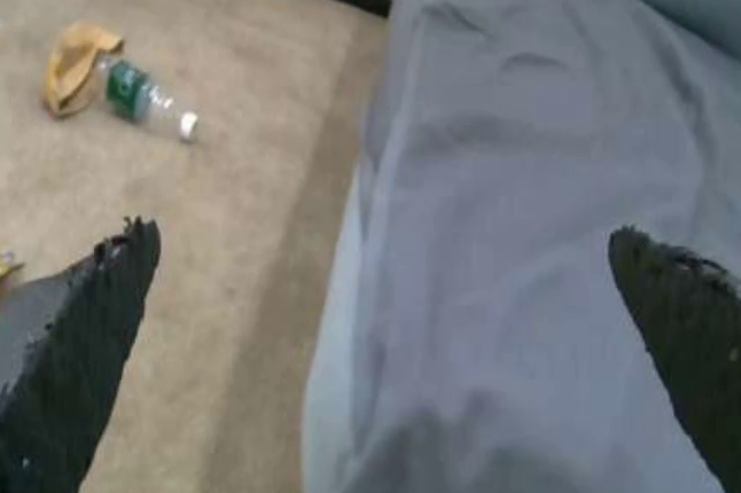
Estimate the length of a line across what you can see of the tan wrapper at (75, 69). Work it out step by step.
Physical span: about 17.0 cm
Edge pixels: (51, 113), (99, 28)
Span in pixels = sqrt((99 - 51)^2 + (113 - 28)^2) = 98 px
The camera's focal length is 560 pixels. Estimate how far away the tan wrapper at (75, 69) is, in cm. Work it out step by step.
Depth = focal length * physical span / span in pixels = 560 * 17.0 / 98 = 97.1 cm
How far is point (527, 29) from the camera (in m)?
0.659
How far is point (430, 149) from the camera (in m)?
0.365
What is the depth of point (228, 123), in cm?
102.4
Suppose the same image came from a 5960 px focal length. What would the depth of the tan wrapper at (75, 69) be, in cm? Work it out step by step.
Depth = focal length * physical span / span in pixels = 5960 * 17.0 / 98 = 1033.9 cm
